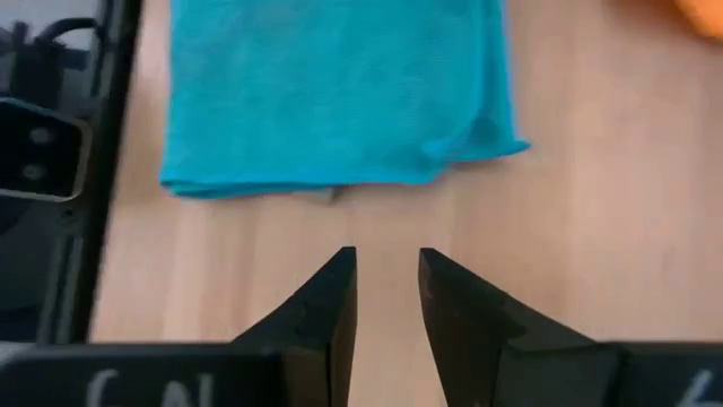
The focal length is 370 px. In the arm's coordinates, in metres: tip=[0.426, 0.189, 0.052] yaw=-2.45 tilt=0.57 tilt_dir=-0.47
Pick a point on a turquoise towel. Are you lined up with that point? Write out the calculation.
Turquoise towel: pixel (337, 92)
Spot straight below the gripper: (420, 265)
Gap right in the picture ≈ -0.036 m
Gap up in the picture ≈ 0.079 m
Picture right, in the arm's axes = (cos(yaw), sin(yaw)) = (cos(-2.45), sin(-2.45)) = (-0.770, -0.638)
Picture up, in the arm's axes = (-sin(yaw), cos(yaw)) = (0.638, -0.770)
Move = gap right × picture right + gap up × picture up = -0.036 × (-0.770, -0.638) + 0.079 × (0.638, -0.770) = (0.078, -0.038) m
New position = tip + move = (0.426, 0.189) + (0.078, -0.038) = (0.504, 0.151) m
Length of the move = √(0.078² + (-0.038)²) = 0.087 m
Lined up (within 0.02 m)? 0.087 ≥ 0.02, so no
